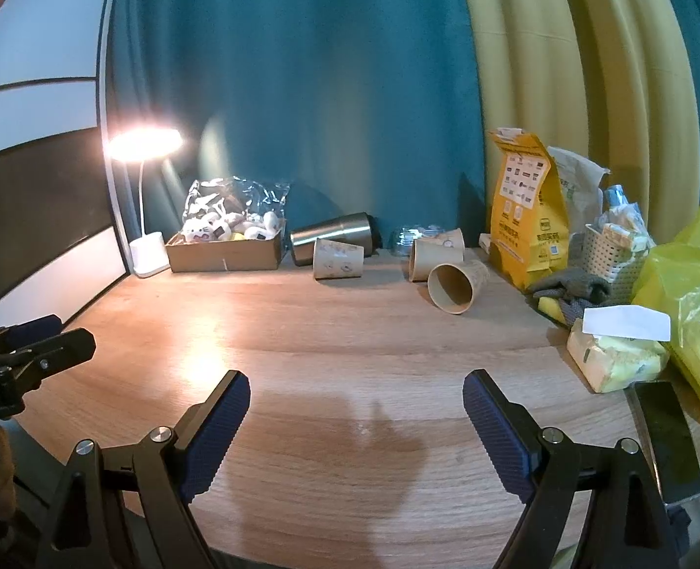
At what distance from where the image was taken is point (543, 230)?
40.0cm

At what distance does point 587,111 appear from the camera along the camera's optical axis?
426 millimetres

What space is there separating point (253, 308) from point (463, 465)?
0.36m

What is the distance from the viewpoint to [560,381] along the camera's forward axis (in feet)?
0.88

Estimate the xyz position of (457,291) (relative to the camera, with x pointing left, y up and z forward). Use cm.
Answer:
(-16.3, -1.0, 44.1)

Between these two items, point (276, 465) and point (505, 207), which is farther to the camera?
point (505, 207)

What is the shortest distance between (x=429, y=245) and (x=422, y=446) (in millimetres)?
330

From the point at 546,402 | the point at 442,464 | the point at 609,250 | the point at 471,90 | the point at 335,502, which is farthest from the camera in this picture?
the point at 471,90

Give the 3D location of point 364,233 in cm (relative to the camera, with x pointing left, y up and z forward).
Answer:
(-2.6, 9.6, 56.2)

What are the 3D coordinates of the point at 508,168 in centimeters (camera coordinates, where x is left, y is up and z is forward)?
(-28.0, 20.6, 45.6)

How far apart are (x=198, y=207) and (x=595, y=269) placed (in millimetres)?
756

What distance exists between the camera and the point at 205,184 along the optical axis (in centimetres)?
57.9

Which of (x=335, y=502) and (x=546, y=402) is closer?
(x=335, y=502)

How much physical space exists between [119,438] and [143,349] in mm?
165

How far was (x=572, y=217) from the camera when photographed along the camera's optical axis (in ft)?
1.35

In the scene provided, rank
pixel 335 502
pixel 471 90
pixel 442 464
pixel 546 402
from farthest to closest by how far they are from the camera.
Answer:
pixel 471 90 > pixel 546 402 > pixel 442 464 > pixel 335 502

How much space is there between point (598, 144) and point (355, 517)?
80.1 centimetres

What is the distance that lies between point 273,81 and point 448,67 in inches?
13.82

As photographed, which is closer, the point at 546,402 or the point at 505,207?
the point at 546,402

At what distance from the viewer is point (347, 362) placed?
13.37 inches

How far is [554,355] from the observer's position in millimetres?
305

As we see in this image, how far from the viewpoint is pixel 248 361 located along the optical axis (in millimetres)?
344

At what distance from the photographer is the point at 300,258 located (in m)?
0.57
